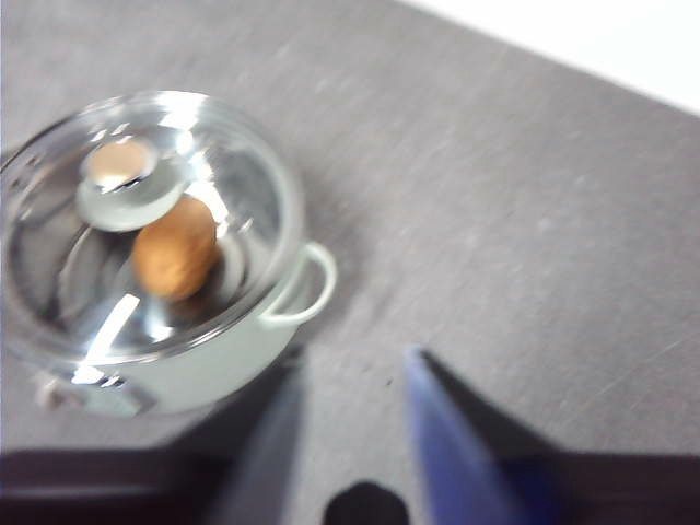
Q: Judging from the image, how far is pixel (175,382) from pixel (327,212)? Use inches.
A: 10 in
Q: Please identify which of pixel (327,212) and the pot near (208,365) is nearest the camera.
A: the pot near (208,365)
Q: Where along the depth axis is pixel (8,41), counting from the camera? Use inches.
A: 26 in
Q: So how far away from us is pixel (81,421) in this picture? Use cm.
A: 43 cm
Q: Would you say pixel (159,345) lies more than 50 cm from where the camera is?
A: no
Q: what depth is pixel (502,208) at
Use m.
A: 0.56 m
